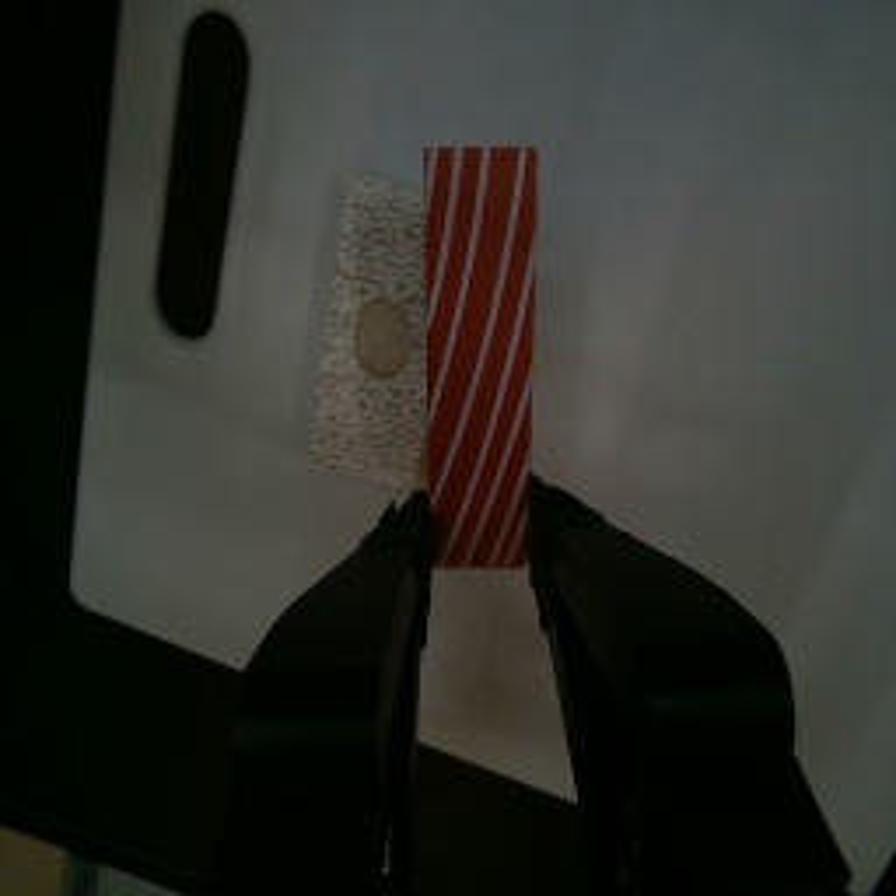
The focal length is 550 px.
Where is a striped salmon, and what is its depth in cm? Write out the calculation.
Position in the image: (477, 355)
Edges: (428, 358), (530, 358)
Size in the image = 530 - 428 = 102 px
Physical size ~ 2.4 cm
Depth = focal length * physical size / size in the image = 550 * 2.4 / 102 = 12.9 cm
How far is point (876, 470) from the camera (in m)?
0.192
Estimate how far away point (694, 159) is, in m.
0.176
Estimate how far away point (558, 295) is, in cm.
18.9
